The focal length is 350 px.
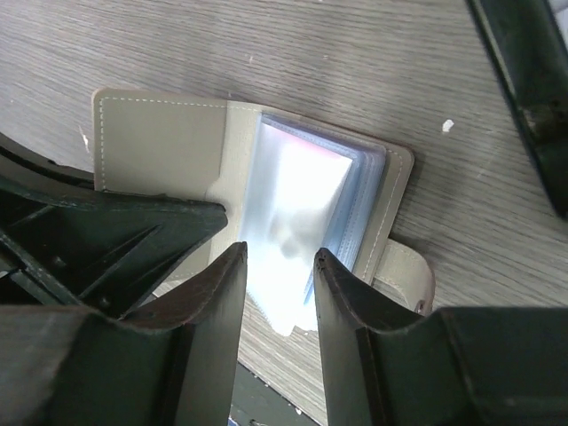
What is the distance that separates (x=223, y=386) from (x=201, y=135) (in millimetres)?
118

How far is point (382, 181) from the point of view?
0.15 metres

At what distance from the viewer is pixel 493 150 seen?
12.8cm

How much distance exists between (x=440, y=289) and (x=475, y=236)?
29 mm

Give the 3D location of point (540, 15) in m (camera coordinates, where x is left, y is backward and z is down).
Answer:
(-0.040, -0.054, -0.031)

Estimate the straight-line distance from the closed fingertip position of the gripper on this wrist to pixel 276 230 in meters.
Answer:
0.03

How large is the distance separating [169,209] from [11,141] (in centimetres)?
7.3

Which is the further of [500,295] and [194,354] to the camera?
[500,295]

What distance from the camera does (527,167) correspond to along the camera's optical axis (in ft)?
0.41

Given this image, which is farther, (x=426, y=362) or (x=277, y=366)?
(x=277, y=366)

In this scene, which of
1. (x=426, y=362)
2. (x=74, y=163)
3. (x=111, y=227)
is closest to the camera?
(x=426, y=362)

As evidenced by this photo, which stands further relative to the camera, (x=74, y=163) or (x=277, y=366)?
(x=74, y=163)

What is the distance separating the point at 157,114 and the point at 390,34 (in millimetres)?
105

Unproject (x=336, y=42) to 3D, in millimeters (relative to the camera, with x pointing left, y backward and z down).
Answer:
(-22, -151, -74)

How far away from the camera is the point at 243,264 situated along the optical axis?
0.14 metres

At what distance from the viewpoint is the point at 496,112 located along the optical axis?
0.12 meters

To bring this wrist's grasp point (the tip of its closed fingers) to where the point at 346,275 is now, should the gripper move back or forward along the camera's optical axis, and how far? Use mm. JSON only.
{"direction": "back", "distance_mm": 41}

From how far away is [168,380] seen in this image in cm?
5.9

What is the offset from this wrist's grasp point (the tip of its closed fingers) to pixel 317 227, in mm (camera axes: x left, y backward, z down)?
(-17, -9, -11)

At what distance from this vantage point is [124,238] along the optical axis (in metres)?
0.16

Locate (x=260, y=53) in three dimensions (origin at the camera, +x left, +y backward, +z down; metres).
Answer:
(0.012, -0.174, -0.080)

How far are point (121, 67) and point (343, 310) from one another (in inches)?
9.31

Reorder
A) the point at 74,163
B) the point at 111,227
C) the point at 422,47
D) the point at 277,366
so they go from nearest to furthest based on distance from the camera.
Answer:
1. the point at 422,47
2. the point at 111,227
3. the point at 277,366
4. the point at 74,163

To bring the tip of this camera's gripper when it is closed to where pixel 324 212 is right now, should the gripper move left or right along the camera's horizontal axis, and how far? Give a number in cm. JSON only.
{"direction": "right", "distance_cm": 2.0}

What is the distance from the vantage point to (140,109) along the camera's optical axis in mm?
150

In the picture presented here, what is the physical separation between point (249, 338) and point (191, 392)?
171mm

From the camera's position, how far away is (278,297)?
0.591 ft
